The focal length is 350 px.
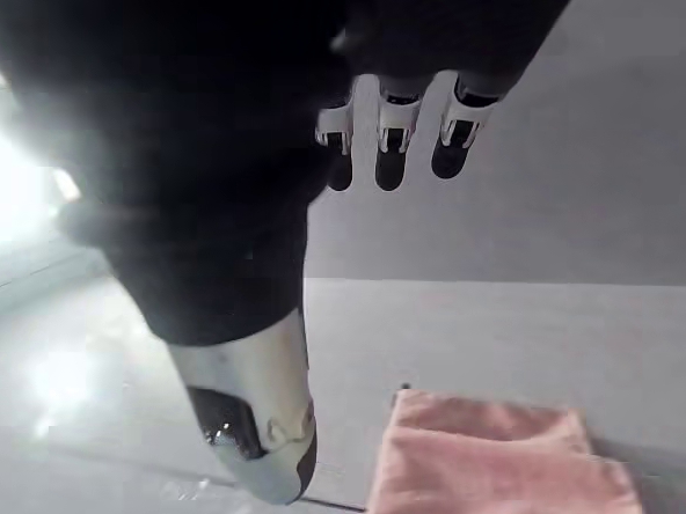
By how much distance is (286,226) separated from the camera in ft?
0.255

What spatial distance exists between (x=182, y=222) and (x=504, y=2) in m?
0.077

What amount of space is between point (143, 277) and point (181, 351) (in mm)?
25

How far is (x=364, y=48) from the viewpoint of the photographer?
0.250 feet

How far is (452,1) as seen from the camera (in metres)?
0.070

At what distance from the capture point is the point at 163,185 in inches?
2.50

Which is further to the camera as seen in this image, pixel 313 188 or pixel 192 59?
pixel 313 188

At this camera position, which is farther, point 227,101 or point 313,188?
point 313,188

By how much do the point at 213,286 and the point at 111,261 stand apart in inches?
0.83

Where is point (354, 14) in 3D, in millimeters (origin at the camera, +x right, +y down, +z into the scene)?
(2, -45, 67)

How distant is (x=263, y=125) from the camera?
0.063 m

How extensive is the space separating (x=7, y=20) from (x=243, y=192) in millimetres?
39

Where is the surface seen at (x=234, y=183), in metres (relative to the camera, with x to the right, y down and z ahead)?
(-0.021, -0.014, 0.068)

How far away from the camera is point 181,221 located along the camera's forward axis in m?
0.067

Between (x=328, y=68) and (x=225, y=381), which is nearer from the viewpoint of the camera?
(x=328, y=68)

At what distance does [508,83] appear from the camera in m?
0.104

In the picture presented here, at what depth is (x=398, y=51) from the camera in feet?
0.263

